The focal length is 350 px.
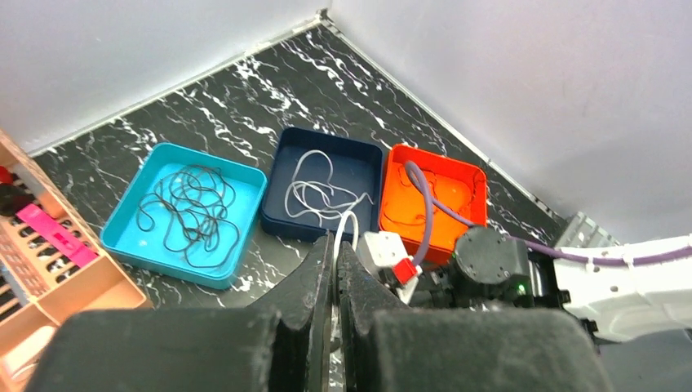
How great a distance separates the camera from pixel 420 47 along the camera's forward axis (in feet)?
2.482

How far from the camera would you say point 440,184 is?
2.250 feet

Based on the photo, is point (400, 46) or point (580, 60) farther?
point (400, 46)

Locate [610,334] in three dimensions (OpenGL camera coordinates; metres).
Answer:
(0.325, -0.161, -0.417)

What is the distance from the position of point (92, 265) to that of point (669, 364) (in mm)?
911

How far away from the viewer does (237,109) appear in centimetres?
68.3

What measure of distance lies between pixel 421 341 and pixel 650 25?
664 millimetres

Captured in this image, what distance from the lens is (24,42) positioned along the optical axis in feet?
1.543

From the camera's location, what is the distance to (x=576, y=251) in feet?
1.180

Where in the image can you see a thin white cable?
[339, 234]

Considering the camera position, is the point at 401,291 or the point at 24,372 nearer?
the point at 401,291

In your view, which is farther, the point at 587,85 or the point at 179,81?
the point at 179,81

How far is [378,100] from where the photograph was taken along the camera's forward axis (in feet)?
2.520

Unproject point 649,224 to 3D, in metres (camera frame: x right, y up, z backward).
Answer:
(0.562, -0.046, -0.631)

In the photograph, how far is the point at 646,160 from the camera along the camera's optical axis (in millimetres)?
573

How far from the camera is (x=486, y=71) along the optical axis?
679mm

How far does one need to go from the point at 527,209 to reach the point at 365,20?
0.554 meters

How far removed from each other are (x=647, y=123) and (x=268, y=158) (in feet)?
2.034
